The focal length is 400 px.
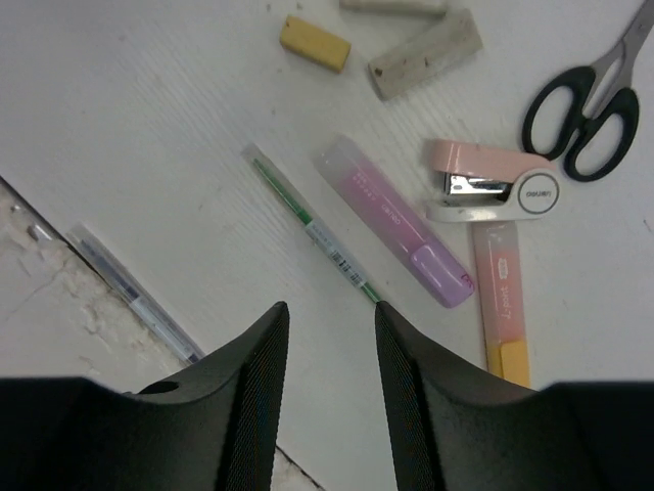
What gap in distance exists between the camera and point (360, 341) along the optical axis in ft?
0.83

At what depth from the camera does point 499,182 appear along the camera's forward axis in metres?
0.20

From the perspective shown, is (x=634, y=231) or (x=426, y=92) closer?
(x=426, y=92)

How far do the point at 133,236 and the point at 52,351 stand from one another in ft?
0.31

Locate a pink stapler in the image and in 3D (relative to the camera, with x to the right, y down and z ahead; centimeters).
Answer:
(491, 182), at (8.0, -3.5, 20.6)

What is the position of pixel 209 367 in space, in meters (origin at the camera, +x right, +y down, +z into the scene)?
(-0.027, 0.025, 0.087)

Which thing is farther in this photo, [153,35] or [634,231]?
[634,231]

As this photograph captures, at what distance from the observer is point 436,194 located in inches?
8.92

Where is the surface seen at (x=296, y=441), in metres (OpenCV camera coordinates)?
(-0.026, 0.131, 0.277)

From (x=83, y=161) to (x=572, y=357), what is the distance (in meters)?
0.32

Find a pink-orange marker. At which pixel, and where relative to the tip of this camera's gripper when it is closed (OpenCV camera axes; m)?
[501,302], offset (0.098, 0.011, 0.084)

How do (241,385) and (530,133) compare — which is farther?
(530,133)

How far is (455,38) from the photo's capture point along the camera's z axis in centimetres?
19.3

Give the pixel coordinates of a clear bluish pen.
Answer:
(133, 292)

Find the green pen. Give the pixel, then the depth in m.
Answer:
[312, 227], 0.228 m

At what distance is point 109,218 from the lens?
9.10 inches

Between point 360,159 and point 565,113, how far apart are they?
0.371ft

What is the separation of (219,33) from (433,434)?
0.21 m

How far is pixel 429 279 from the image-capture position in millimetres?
226

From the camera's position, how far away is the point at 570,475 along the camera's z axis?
3.2cm

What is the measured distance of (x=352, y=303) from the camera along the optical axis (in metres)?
0.25

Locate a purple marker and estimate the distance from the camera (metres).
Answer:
[392,220], 0.218 metres

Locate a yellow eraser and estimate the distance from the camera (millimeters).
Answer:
(315, 43), 185 millimeters
